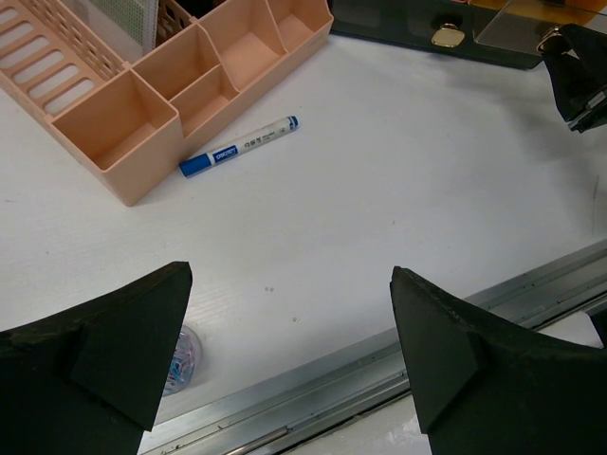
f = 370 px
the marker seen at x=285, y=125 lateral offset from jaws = Left 1.7 centimeters
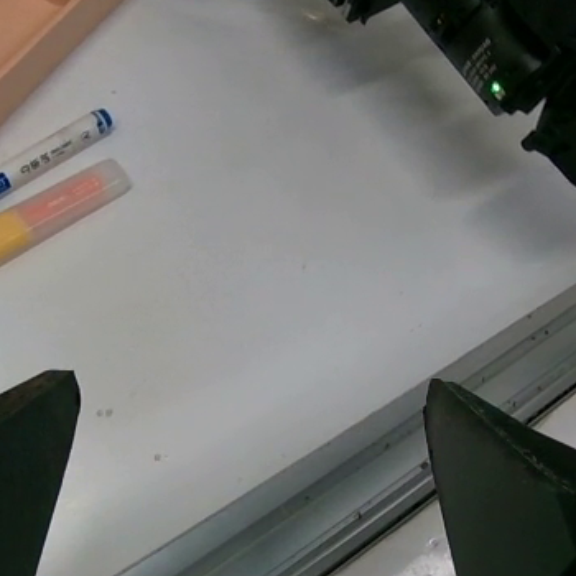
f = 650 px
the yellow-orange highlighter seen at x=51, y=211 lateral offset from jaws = Left 13.2 centimeters
